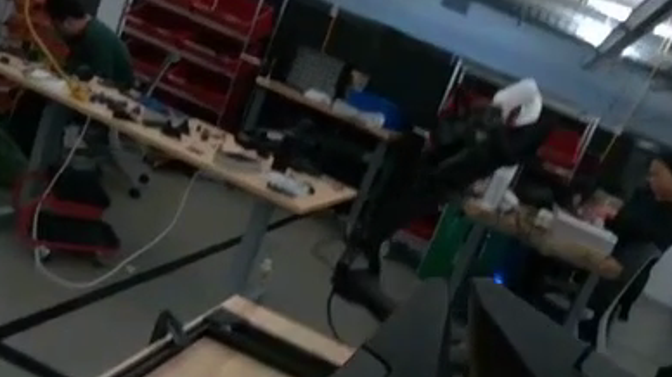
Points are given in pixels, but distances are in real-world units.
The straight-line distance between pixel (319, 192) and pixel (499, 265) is 113 centimetres.
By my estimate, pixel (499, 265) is 293 centimetres from the camera.
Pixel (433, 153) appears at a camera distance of 93 centimetres.
